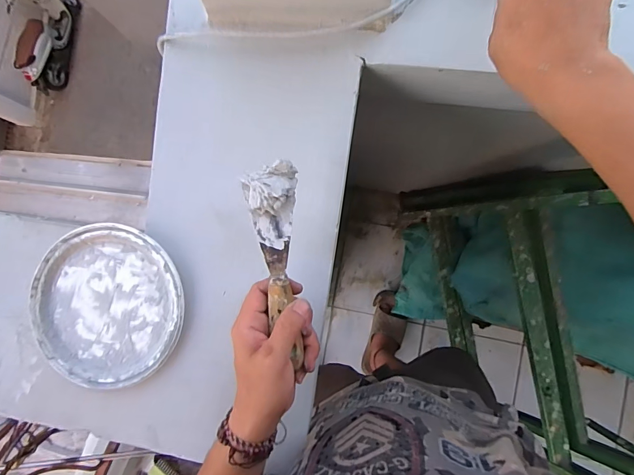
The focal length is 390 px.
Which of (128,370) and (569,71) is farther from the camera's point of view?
(128,370)

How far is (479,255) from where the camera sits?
905 mm

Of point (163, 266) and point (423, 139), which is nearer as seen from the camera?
point (163, 266)

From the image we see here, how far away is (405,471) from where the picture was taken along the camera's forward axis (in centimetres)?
29.0

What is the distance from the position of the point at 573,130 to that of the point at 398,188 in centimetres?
101.9

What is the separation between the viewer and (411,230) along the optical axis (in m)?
1.156

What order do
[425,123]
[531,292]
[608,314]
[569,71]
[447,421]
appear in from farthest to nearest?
1. [425,123]
2. [608,314]
3. [531,292]
4. [447,421]
5. [569,71]

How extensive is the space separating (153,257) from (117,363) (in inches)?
4.95

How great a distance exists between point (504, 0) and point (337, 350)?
1131 millimetres

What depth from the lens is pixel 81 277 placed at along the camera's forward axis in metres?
0.419

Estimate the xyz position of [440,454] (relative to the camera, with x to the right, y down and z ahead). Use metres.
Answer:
(0.095, 0.169, 0.306)

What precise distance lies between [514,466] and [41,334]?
47.5cm

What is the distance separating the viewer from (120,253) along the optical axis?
415mm

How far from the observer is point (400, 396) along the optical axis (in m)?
0.417

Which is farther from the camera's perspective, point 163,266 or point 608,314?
point 608,314

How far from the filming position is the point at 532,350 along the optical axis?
773 mm

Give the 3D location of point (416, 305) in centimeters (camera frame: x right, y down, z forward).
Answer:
(29.1, 20.0, 115.8)

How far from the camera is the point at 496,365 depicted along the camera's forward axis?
1.267 m

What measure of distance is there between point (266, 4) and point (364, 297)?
100.7 cm

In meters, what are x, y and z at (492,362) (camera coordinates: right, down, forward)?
(0.560, 0.403, 1.274)

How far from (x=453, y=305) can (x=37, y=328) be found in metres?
0.933

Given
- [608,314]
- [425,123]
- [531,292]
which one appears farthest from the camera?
[425,123]

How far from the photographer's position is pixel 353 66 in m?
0.404
